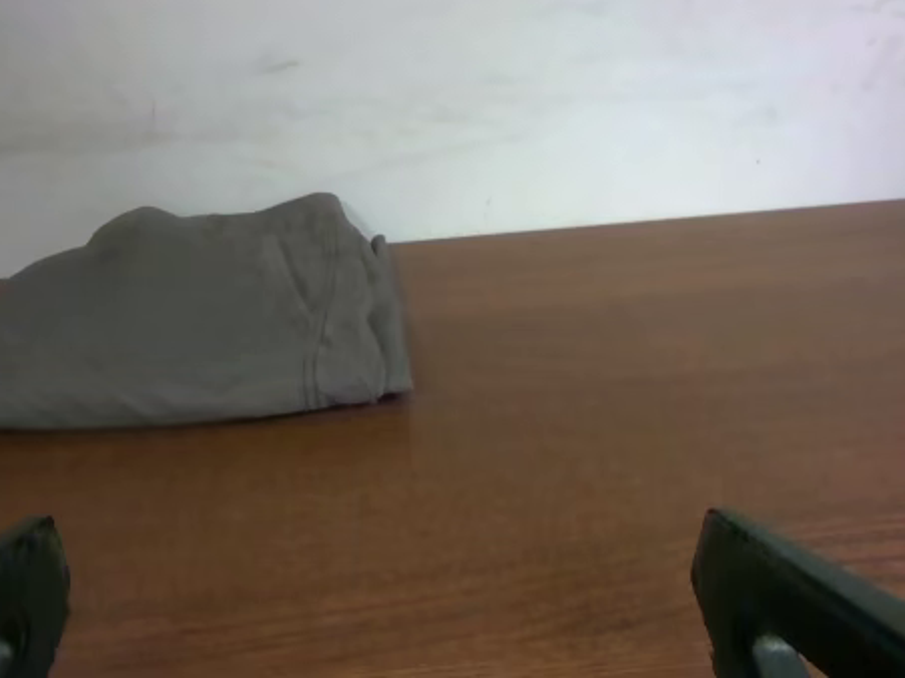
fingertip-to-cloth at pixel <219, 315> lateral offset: 12 cm to the left
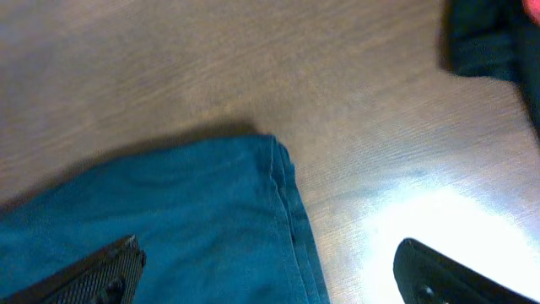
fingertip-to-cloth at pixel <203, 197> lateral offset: 6 cm to the left
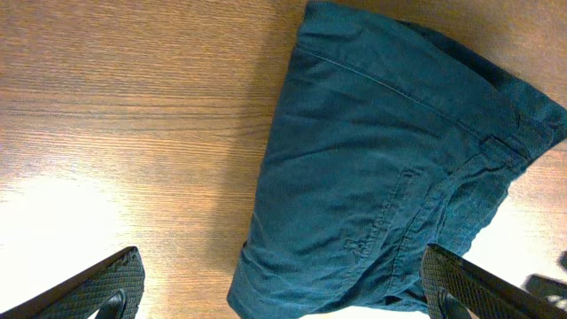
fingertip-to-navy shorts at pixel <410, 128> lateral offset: 11 cm to the right
